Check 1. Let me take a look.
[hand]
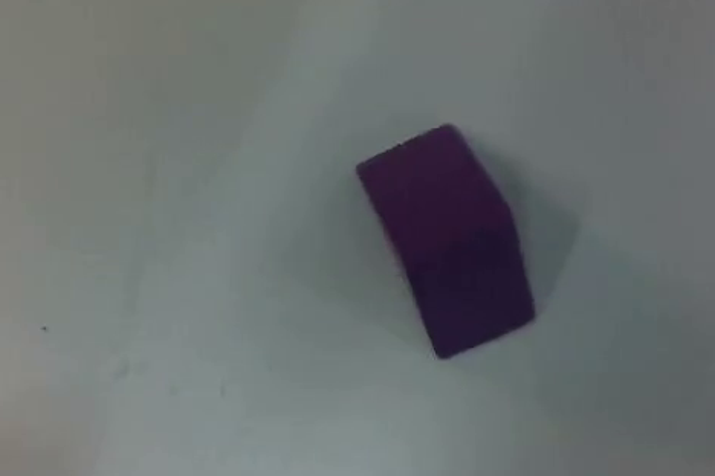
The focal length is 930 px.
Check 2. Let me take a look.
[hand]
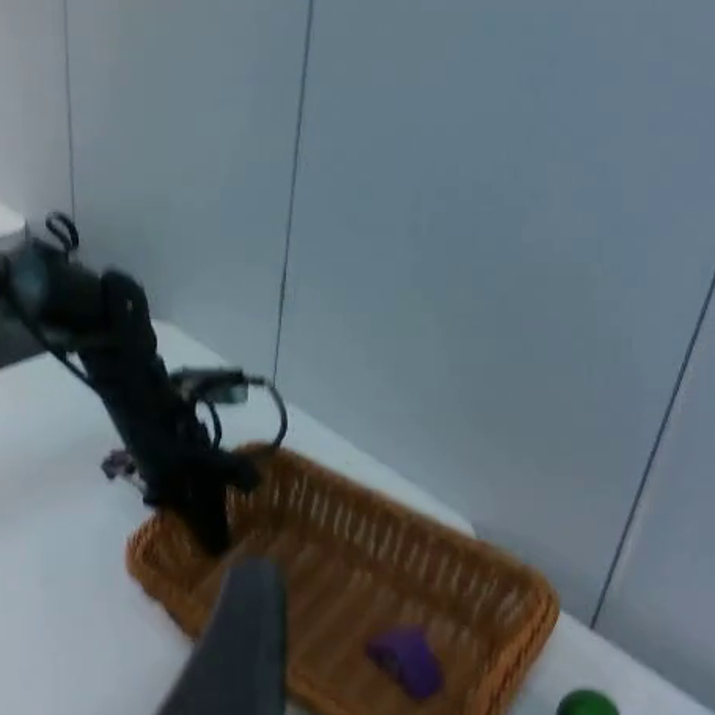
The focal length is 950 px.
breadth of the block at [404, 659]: 0.036 m
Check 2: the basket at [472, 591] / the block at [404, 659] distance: 0.094 m
